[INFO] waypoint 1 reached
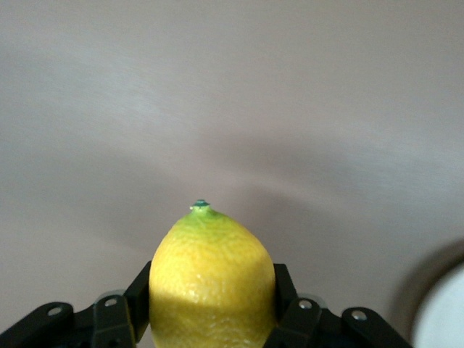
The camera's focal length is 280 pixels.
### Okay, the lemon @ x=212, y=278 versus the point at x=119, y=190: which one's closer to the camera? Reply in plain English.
Looks like the lemon @ x=212, y=278.

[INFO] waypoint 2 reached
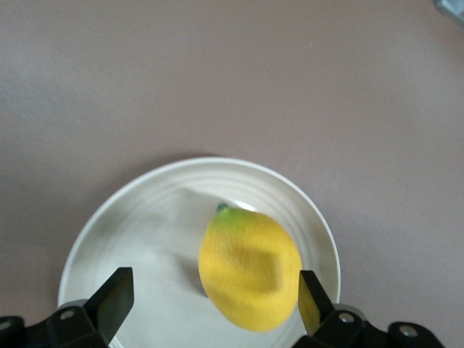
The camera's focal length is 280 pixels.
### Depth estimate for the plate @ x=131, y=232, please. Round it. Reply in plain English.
I'd estimate 20 centimetres.

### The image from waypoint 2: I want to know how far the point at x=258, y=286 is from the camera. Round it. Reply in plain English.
17 centimetres, roughly.

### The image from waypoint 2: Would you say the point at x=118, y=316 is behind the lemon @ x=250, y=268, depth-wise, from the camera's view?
no

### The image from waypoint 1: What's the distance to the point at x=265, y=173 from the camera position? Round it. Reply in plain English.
Depth: 26 centimetres.

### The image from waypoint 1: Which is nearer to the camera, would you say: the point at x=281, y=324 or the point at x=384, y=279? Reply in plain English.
The point at x=281, y=324 is the nearer one.

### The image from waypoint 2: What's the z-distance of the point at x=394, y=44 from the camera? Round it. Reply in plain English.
Approximately 25 centimetres.

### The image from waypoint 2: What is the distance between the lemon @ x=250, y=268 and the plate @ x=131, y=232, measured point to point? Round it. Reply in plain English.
Around 9 centimetres.

